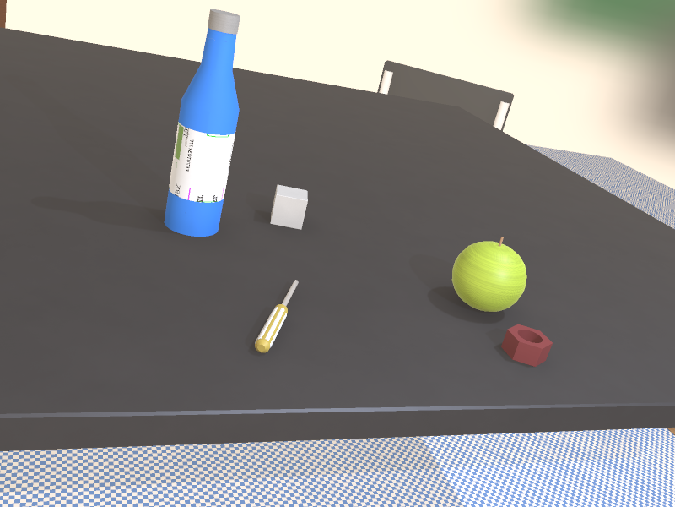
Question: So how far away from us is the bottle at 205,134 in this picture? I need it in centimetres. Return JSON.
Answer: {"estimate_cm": 71.5}

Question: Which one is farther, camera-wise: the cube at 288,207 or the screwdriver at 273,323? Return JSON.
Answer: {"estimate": "cube"}

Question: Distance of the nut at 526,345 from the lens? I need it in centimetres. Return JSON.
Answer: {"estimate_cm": 66.0}

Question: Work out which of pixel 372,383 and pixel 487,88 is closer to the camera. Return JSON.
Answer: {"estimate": "pixel 372,383"}

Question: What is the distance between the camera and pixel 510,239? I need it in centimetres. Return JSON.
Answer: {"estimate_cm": 99.8}

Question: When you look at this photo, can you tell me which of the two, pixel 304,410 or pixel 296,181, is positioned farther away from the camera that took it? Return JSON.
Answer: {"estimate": "pixel 296,181"}

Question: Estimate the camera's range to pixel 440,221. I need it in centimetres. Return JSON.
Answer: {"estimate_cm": 100.0}

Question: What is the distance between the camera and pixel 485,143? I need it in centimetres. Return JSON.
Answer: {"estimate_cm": 159.0}

